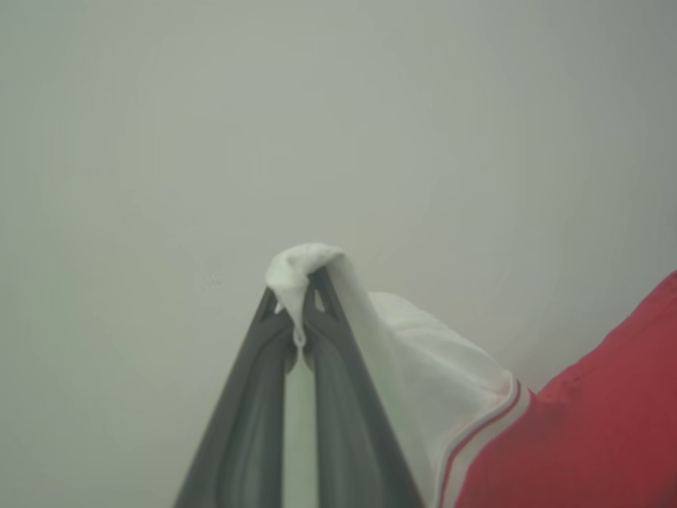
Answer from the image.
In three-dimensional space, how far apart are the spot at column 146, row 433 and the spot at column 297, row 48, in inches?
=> They're about 17.1 in apart.
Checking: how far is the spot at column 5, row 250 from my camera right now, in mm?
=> Depth: 294 mm.
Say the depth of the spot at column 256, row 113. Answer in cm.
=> Somewhere near 35.6 cm.
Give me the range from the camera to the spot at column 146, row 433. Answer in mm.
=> 332 mm from the camera.
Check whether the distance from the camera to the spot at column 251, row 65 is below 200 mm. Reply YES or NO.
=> NO.
